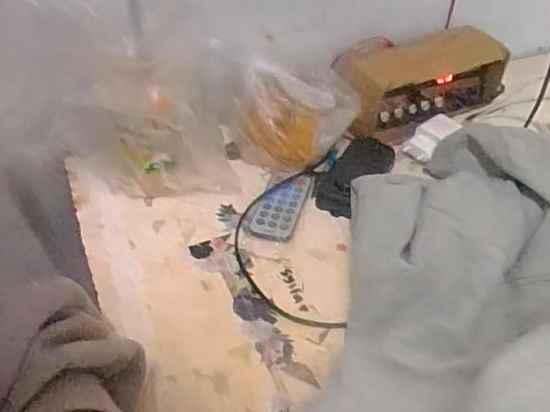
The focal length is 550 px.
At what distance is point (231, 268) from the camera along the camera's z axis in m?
0.459

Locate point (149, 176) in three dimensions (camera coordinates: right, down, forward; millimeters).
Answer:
(-113, -26, 497)

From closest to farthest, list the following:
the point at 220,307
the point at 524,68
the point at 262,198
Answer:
the point at 220,307 → the point at 262,198 → the point at 524,68

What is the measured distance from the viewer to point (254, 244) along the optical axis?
479mm

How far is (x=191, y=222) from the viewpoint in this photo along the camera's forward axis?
0.494 m

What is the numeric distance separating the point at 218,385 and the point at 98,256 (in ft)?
0.524

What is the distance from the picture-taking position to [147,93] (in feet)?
1.354

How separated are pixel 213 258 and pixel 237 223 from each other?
4.4 cm

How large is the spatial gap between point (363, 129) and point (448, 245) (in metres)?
0.202

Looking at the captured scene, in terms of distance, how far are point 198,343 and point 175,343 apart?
17mm

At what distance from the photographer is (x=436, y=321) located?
1.270 feet

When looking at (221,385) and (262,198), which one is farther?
(262,198)

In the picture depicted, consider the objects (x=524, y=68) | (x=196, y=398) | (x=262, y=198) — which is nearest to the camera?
(x=196, y=398)

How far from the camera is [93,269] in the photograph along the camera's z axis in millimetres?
457

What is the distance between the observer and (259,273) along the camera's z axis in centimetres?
45.7

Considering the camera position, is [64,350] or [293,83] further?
[293,83]

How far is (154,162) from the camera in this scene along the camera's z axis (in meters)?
0.485

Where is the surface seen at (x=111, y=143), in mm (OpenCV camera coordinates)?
(-141, -54, 475)

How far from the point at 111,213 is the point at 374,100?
28.3 cm

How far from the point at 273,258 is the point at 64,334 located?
7.58 inches

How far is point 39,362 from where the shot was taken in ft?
0.991

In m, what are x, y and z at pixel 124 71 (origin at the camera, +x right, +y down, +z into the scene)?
(-0.108, -0.097, 0.397)

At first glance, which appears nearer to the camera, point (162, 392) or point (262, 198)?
point (162, 392)
